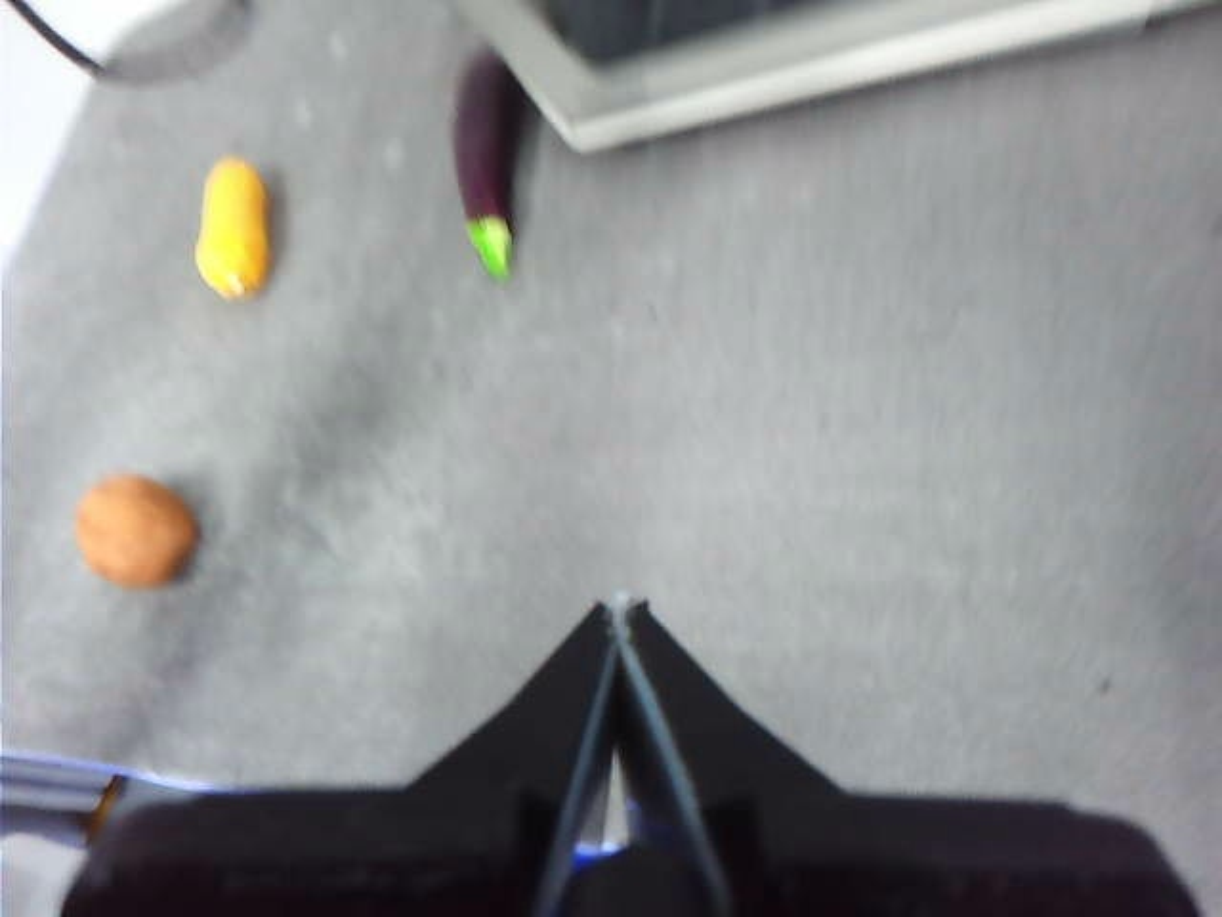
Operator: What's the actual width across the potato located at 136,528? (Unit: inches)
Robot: 2.9 in
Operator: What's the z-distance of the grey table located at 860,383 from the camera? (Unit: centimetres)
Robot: 38.1 cm
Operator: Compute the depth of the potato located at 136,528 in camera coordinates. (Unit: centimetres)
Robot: 51.5 cm
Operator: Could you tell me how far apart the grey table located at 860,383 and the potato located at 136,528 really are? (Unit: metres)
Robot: 0.424 m
